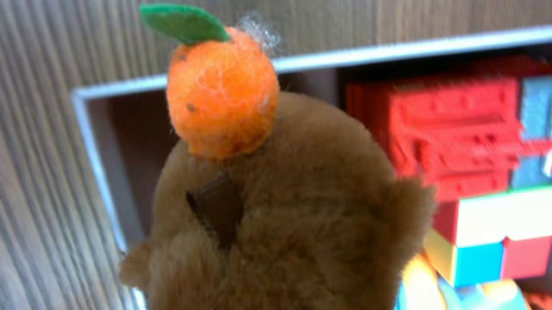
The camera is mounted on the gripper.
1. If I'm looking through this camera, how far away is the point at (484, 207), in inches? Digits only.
5.0
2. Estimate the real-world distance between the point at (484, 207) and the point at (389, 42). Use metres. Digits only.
0.097
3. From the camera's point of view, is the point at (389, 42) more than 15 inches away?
no
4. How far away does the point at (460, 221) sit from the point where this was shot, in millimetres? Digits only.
129
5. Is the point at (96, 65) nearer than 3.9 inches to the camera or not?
no
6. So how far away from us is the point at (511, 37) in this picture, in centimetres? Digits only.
15.9
